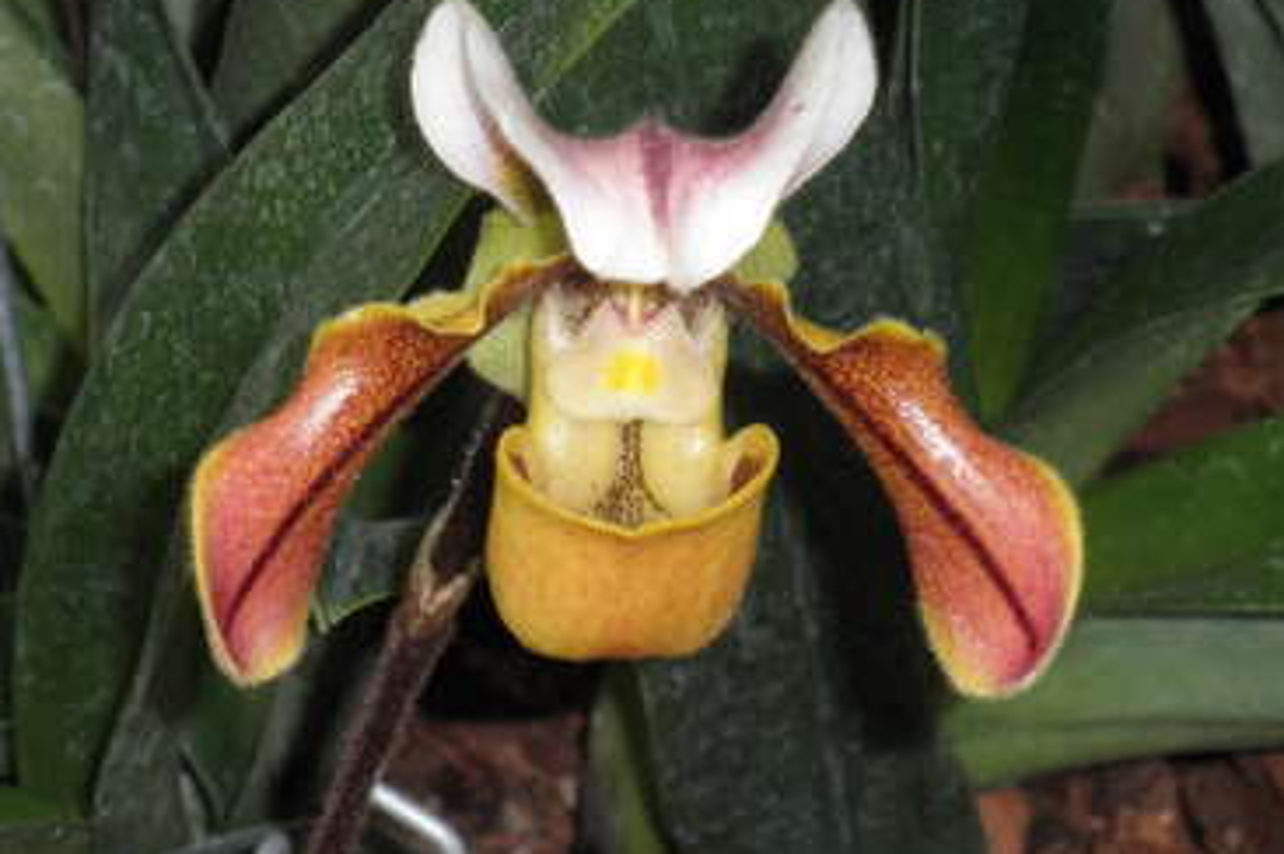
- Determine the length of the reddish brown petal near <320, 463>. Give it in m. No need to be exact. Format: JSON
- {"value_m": 0.04}
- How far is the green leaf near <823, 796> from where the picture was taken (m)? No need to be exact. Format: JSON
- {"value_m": 0.40}
